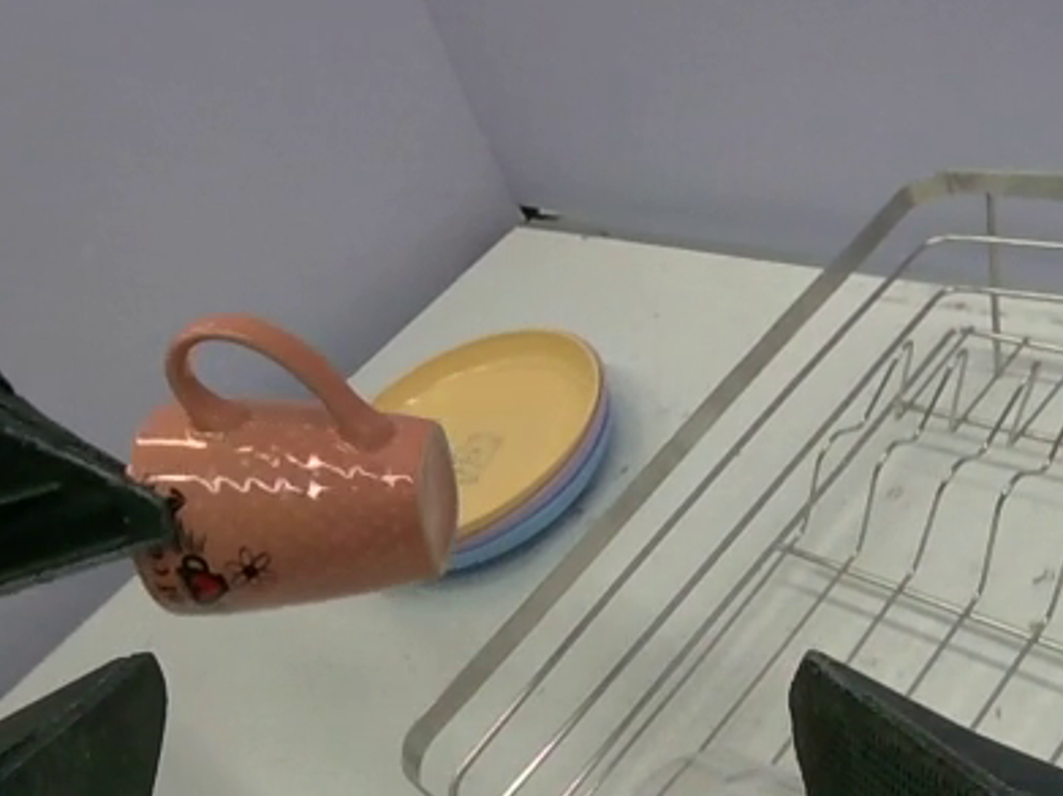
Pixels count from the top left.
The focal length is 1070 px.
The picture puts the blue plate near [545, 520] at a depth of 61.7 centimeters.
From the yellow-orange plate near [515, 398] to the blue plate near [545, 520] it is 11.9 centimeters.
The yellow-orange plate near [515, 398] sits 70.4 centimeters from the camera.
The width across the pink mug near [308, 501] works out to 9.3 centimeters.
Of the pink mug near [308, 501] and the dish rack near [1009, 493], the more distant from the viewpoint is the dish rack.
